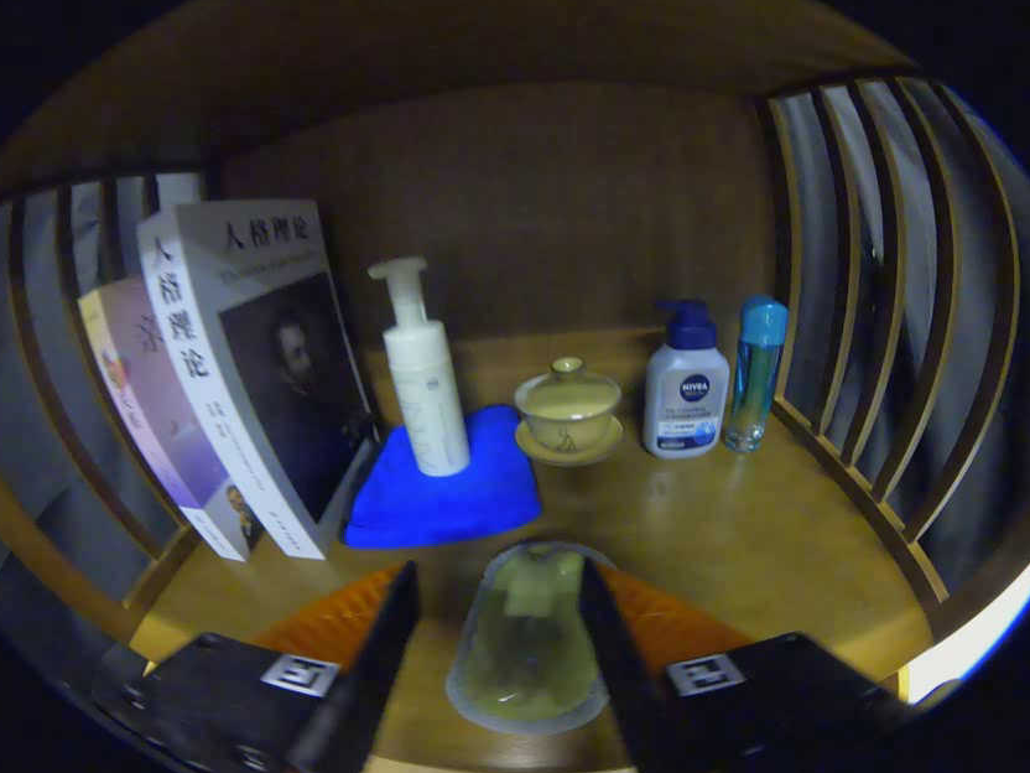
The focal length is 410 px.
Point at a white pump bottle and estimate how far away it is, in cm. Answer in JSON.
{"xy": [426, 382], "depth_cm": 27.2}
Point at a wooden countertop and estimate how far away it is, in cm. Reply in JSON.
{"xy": [758, 540], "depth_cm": 21.1}
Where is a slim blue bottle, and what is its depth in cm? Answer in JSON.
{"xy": [757, 375], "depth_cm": 26.0}
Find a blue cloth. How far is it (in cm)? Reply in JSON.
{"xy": [442, 498], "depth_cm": 26.3}
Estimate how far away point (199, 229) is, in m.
0.15
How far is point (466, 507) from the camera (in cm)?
25.8
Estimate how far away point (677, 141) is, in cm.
24.2
